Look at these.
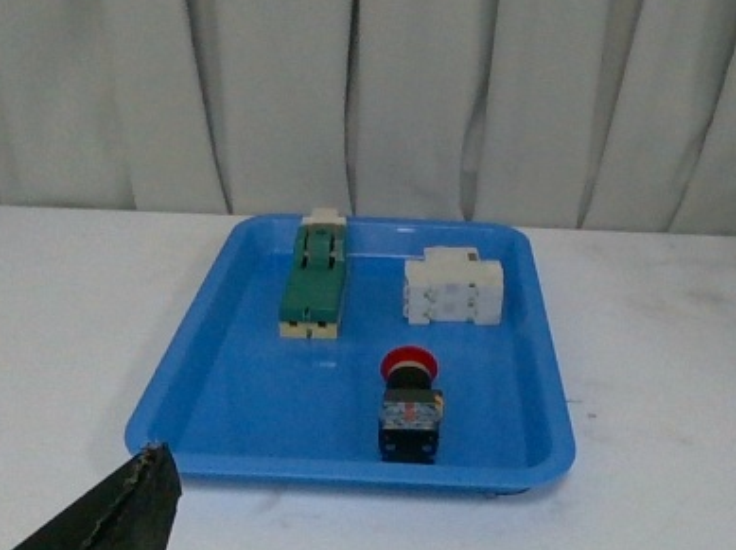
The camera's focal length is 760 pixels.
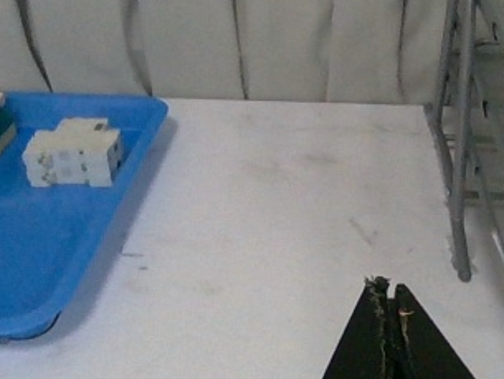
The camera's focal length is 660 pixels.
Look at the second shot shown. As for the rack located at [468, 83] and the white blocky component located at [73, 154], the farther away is the white blocky component.
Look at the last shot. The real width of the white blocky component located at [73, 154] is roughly 3.3 inches.
